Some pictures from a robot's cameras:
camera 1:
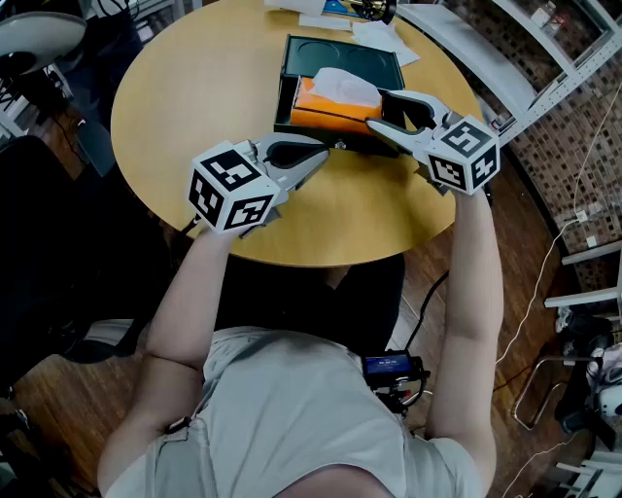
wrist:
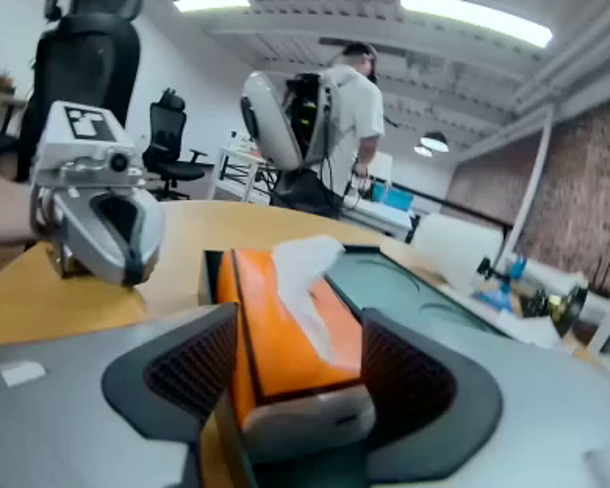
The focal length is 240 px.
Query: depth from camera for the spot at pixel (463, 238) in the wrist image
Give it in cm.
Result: Around 45.8 cm.
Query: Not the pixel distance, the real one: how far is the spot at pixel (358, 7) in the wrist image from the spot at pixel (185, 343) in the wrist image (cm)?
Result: It comes to 401.6 cm.
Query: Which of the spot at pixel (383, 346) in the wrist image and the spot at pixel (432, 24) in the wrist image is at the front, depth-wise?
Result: The spot at pixel (383, 346) in the wrist image, by the look of it.
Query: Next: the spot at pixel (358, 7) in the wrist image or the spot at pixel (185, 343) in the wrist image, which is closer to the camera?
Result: The spot at pixel (185, 343) in the wrist image is closer.
